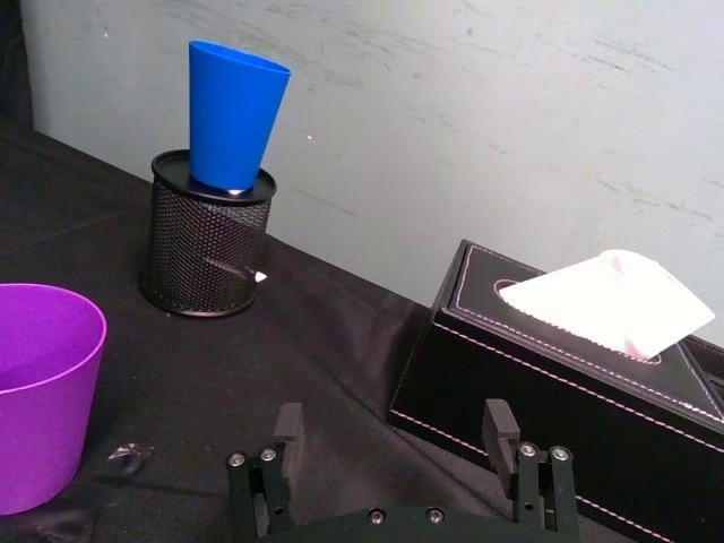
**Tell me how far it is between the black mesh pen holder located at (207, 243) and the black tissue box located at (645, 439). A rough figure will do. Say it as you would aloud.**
twenty-nine centimetres

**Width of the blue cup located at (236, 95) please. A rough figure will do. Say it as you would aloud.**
five centimetres

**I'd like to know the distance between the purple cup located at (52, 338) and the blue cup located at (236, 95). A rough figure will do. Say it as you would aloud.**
sixteen centimetres

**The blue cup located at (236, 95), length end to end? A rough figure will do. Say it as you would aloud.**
nine centimetres

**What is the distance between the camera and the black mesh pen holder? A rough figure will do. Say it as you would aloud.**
twenty-nine centimetres

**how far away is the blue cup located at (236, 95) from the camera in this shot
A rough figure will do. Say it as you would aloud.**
twenty-six centimetres

